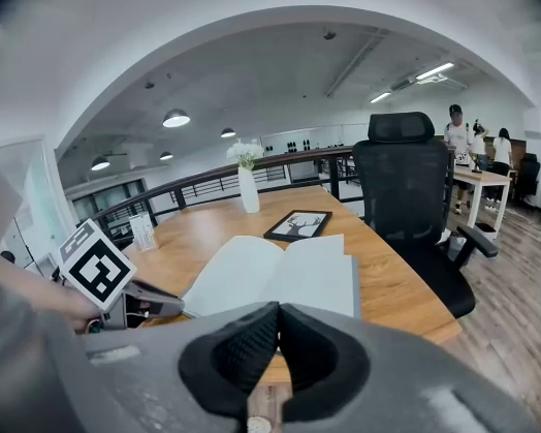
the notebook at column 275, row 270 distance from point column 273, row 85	5.4 m.
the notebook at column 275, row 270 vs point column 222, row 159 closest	The notebook at column 275, row 270.
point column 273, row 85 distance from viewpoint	3.9 m.
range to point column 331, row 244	0.3 m.
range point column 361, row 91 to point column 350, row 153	6.0 m.
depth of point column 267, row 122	5.5 m.
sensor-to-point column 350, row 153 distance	1.0 m.
